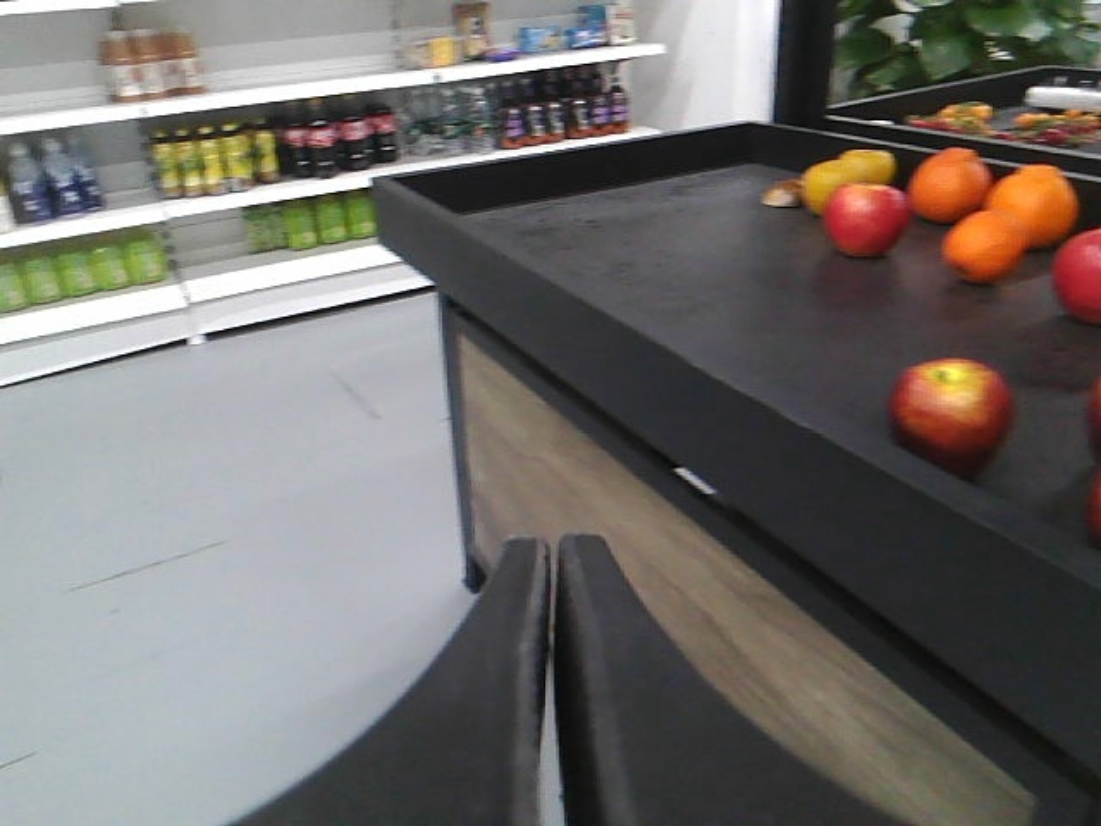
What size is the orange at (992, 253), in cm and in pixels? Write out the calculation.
Real size ≈ 7.4 cm
Endpoints: (962, 220), (1009, 273)
Apparent size = √((1009 − 962)² + (273 − 220)²) = 71 px
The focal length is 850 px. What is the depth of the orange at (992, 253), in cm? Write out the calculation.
Distance from the camera = focal length × real size / apparent size = 850 × 7.4 / 71 = 88.6 cm
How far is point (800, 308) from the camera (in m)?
0.900
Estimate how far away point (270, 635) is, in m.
1.501
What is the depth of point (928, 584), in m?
0.488
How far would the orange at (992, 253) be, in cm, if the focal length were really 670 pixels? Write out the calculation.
Distance from the camera = focal length × real size / apparent size = 670 × 7.4 / 71 = 69.8 cm
